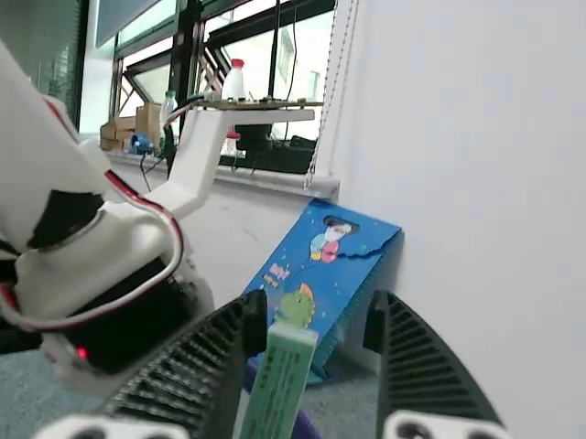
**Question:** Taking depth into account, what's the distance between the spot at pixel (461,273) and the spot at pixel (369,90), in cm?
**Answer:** Around 30.0 cm, point to point.

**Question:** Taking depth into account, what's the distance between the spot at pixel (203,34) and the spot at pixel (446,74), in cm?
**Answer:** Around 122.0 cm, point to point.

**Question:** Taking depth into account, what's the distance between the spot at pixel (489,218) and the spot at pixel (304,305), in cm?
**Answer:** Around 26.0 cm, point to point.

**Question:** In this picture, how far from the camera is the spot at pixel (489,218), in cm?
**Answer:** The depth is 47.3 cm.

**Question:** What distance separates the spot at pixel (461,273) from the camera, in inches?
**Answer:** About 19.5 in.

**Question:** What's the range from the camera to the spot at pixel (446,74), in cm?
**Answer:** It's 52.7 cm away.

